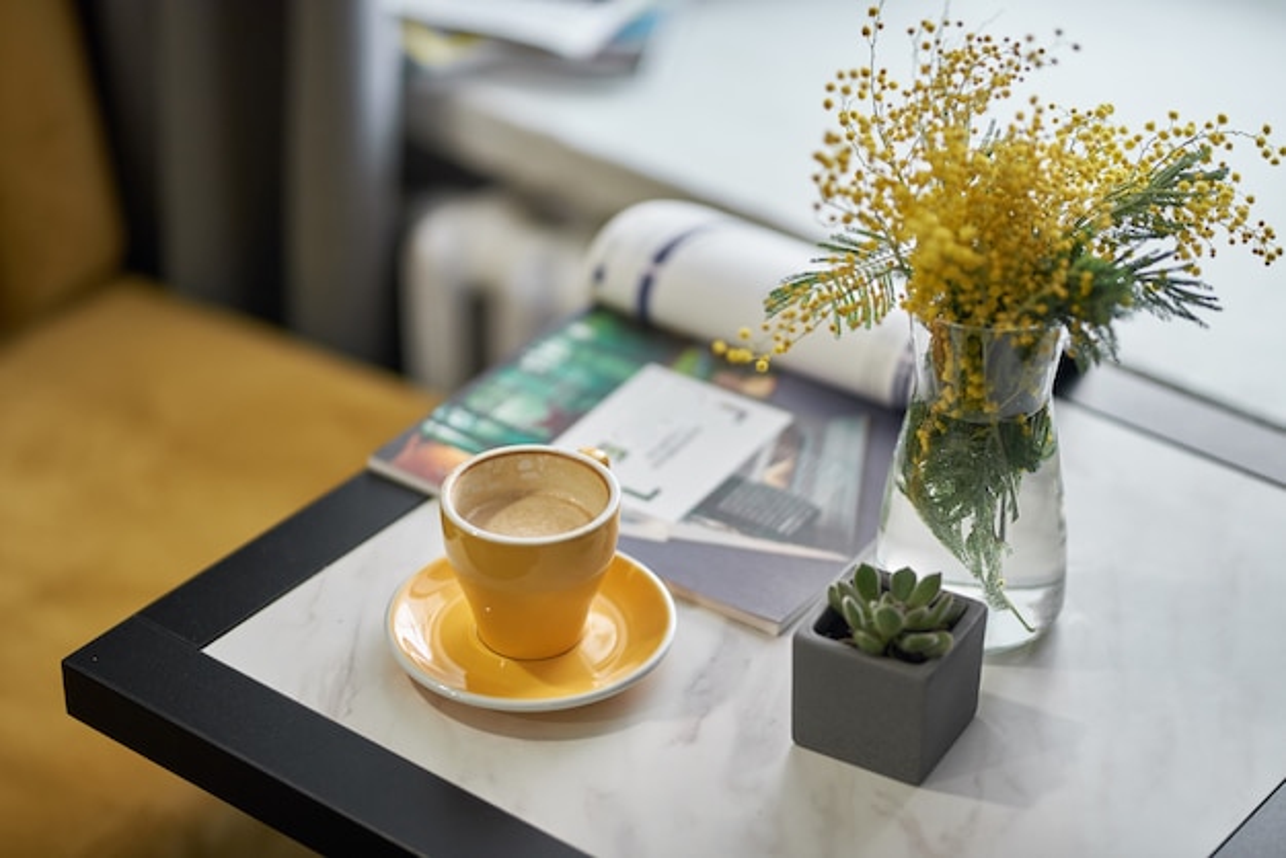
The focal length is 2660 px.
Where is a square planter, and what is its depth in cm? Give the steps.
Position in the image: (884, 696)
Endpoints: (791, 698), (976, 694)
Size in pixels = √((976 − 791)² + (698 − 694)²) = 185 px
Actual size ≈ 7.6 cm
Depth = focal length × actual size / size in pixels = 2660 × 7.6 / 185 = 109.3 cm
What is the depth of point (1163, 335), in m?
1.482
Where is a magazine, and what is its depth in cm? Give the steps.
Position in the image: (687, 423)
Endpoints: (526, 345), (872, 522)
Size in pixels = √((872 − 526)² + (522 − 345)²) = 389 px
Actual size ≈ 19.2 cm
Depth = focal length × actual size / size in pixels = 2660 × 19.2 / 389 = 131.3 cm
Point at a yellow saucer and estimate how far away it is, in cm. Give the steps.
Position in the image: (541, 680)
Endpoints: (391, 645), (672, 639)
Size in pixels = √((672 − 391)² + (645 − 639)²) = 281 px
Actual size ≈ 12.3 cm
Depth = focal length × actual size / size in pixels = 2660 × 12.3 / 281 = 116.4 cm
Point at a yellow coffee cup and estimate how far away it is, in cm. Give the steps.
Position in the image: (531, 542)
Endpoints: (526, 657), (535, 444)
Size in pixels = √((535 − 526)² + (657 − 444)²) = 213 px
Actual size ≈ 9.1 cm
Depth = focal length × actual size / size in pixels = 2660 × 9.1 / 213 = 113.6 cm
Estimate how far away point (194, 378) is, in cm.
167.6
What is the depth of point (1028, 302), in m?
1.059
